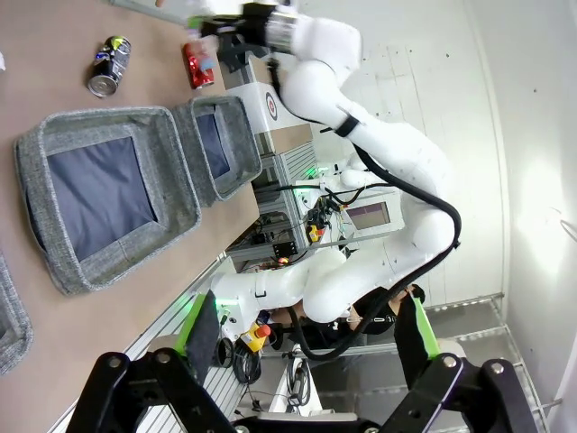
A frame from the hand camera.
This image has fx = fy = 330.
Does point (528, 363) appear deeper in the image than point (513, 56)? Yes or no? yes
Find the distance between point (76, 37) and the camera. about 0.40 m
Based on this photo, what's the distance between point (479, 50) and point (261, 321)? about 3.15 m
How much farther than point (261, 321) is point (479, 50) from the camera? about 1.47 m
